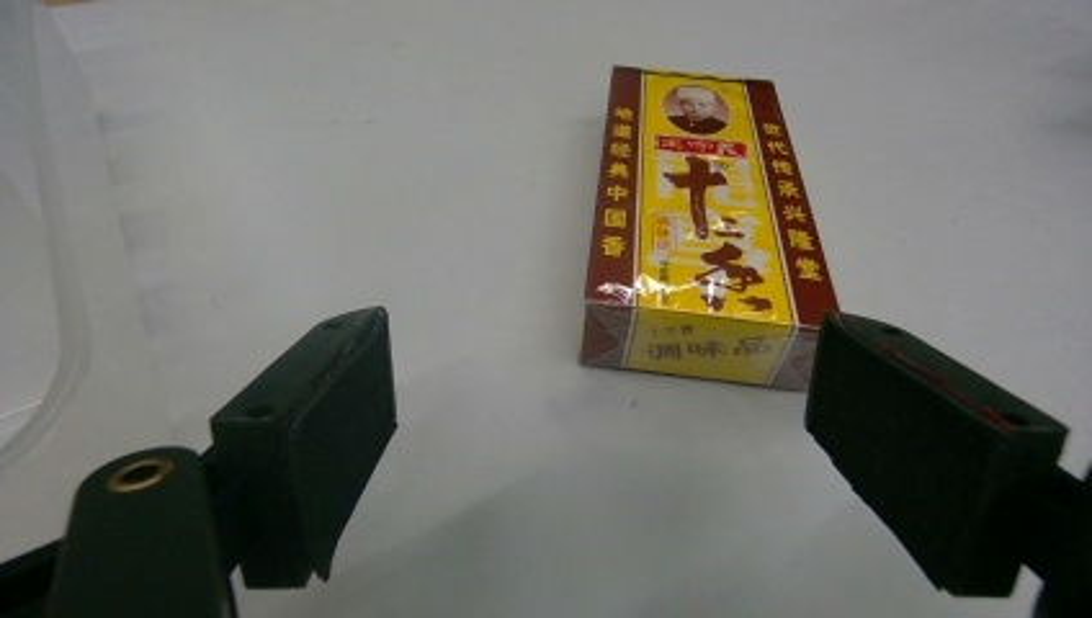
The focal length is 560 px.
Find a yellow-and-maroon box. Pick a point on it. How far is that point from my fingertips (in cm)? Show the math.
Where the fingertips would meet: pixel (593, 346), depth ≈ 11.4 cm
Yellow-and-maroon box: pixel (712, 299), depth ≈ 12.7 cm
Ahead = object depth − fingertip depth = 12.7 − 11.4 = 1.3 cm
Right of the fingertips ≈ 2.8 cm
Down from the fingertips ≈ -1.0 cm
Straight-line distance = √(ahead² + right² + down²) = √(1.3² + 2.8² + (-1.0)²) = 3.2 cm
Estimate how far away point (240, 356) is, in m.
0.142
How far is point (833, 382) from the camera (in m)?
0.089
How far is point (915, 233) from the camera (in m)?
0.183
